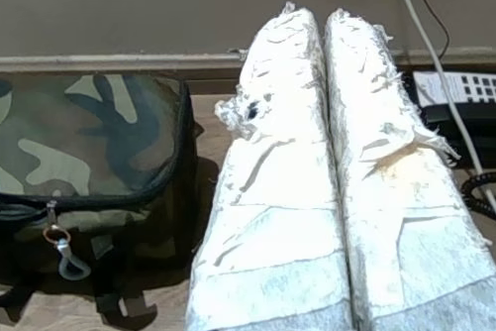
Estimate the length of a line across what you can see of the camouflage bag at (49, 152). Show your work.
Actual size ≈ 24.9 cm
Endpoints: (49, 75), (49, 277)
Size in pixels = 277 - 75 = 202 px
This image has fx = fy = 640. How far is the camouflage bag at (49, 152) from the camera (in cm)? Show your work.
Distance = focal length × actual size / size in pixels = 640 × 24.9 / 202 = 78.9 cm
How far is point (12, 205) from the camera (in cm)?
71.3
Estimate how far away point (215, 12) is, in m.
0.947
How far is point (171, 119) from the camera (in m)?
0.787
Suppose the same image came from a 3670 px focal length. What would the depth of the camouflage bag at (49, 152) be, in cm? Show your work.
Distance = focal length × actual size / size in pixels = 3670 × 24.9 / 202 = 452.4 cm
